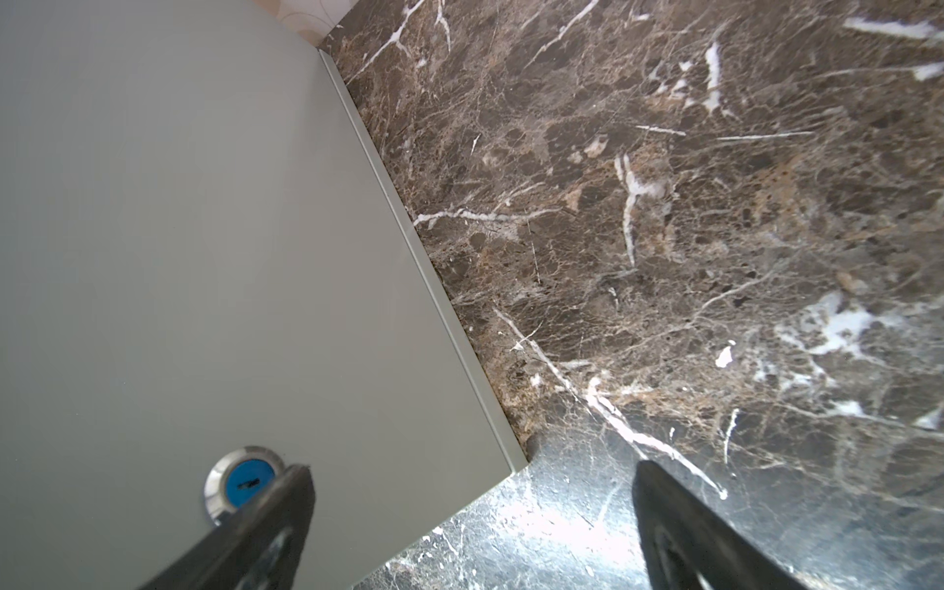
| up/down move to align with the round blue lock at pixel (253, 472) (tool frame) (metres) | 0.022 down |
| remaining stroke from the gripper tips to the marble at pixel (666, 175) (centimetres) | 15.1 |
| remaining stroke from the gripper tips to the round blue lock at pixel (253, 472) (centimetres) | 2.0 |
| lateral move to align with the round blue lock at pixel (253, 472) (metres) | 0.079 left |
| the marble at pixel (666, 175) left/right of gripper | right |
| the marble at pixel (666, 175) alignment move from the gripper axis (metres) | 0.124 right, 0.056 up |
